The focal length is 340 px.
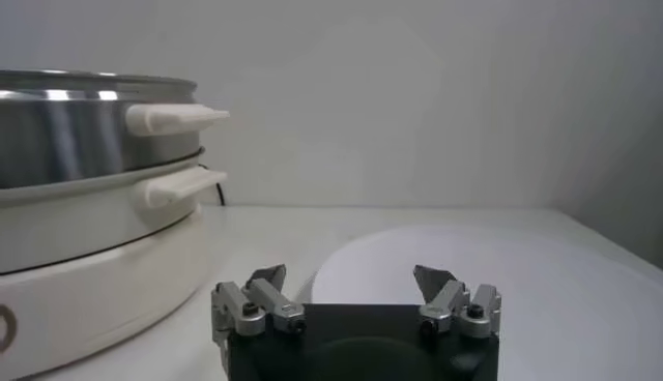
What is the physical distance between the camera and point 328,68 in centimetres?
59.3

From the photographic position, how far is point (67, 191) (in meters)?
0.233

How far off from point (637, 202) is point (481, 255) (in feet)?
1.309

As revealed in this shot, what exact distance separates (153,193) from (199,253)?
111 millimetres

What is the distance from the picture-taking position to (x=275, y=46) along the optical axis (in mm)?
597

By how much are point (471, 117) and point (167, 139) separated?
19.21 inches

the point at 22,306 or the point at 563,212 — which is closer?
the point at 22,306

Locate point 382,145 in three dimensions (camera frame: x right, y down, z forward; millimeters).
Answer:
(86, -84, 616)

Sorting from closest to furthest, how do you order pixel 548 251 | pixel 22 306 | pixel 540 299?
pixel 22 306 → pixel 540 299 → pixel 548 251

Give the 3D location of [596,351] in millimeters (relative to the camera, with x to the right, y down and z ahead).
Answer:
(202, 124, 261)

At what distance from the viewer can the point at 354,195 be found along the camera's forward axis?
647mm

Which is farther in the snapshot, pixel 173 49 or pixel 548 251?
pixel 173 49

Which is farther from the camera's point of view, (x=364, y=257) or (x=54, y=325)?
(x=364, y=257)

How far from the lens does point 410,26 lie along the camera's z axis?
1.831 ft

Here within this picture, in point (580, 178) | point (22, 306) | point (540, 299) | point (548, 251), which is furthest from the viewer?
point (580, 178)

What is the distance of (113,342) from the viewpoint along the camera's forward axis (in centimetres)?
27.5

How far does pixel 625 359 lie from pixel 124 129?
1.350 feet

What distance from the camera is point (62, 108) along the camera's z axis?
8.81 inches

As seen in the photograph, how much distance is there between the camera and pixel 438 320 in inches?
5.65

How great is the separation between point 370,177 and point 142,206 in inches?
16.78

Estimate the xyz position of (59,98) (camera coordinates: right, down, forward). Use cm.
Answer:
(-18.2, -6.2, 22.2)

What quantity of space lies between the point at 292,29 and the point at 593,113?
0.528 meters

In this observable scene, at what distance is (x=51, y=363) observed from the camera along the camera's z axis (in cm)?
25.1
